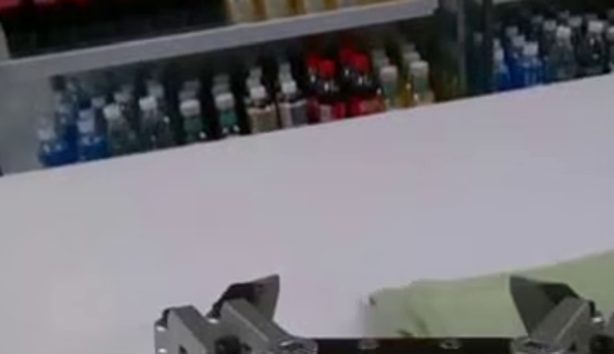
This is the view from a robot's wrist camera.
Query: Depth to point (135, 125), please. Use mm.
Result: I'd say 1236 millimeters.
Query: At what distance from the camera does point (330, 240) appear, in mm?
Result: About 360 millimeters from the camera.
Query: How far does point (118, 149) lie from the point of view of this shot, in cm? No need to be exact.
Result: It's roughly 123 centimeters from the lens.
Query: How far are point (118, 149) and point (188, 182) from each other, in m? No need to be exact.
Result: About 0.84 meters, straight-line.
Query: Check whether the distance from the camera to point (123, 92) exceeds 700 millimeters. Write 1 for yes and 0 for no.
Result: 1
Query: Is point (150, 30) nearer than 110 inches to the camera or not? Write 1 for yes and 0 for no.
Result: 1
